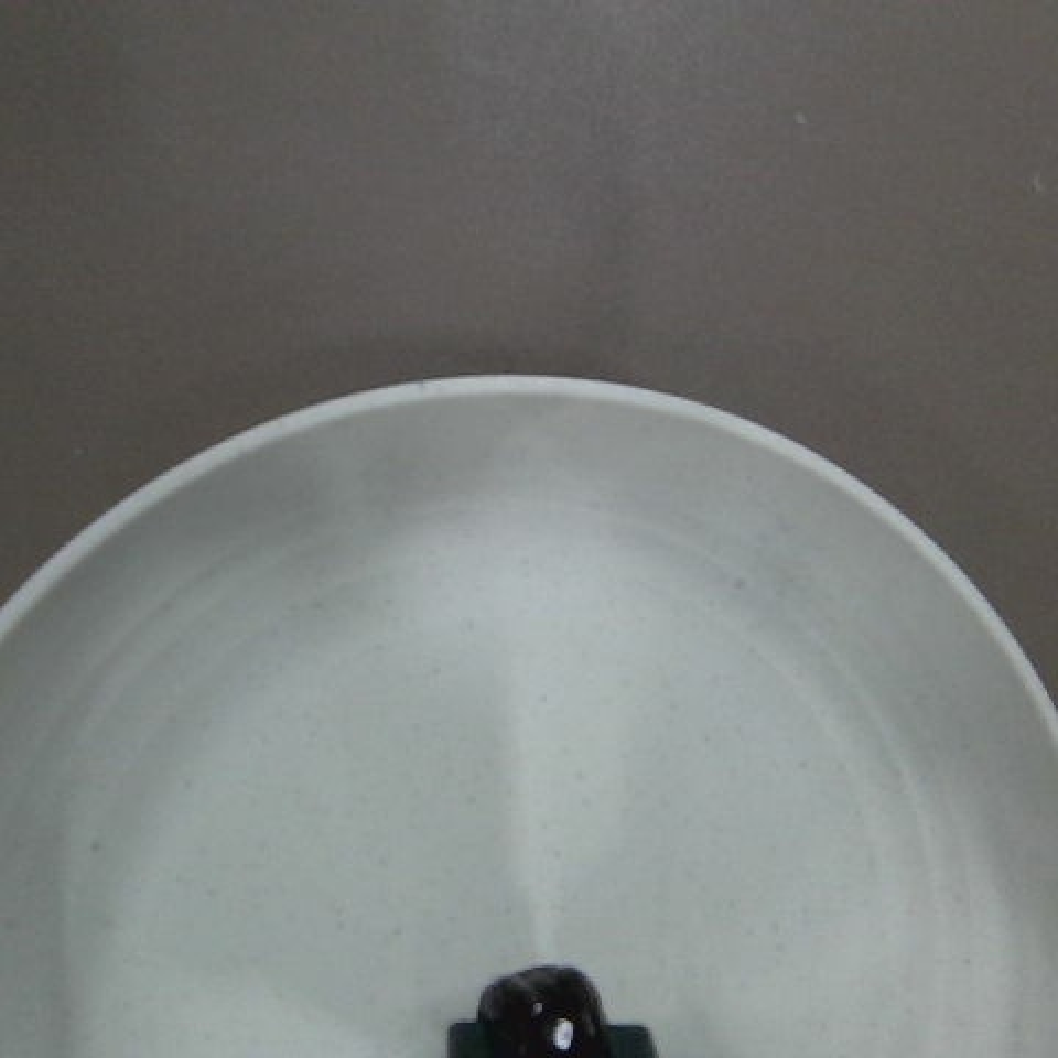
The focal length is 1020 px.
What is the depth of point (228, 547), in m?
0.163
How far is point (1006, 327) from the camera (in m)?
0.202
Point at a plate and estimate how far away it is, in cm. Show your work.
Location: (461, 682)
Edge pixels: (467, 380), (467, 1015)
Size in the image = 1015 - 380 = 635 px
Physical size: about 10.7 cm
Depth = focal length * physical size / size in the image = 1020 * 10.7 / 635 = 17.2 cm
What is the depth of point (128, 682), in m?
0.162
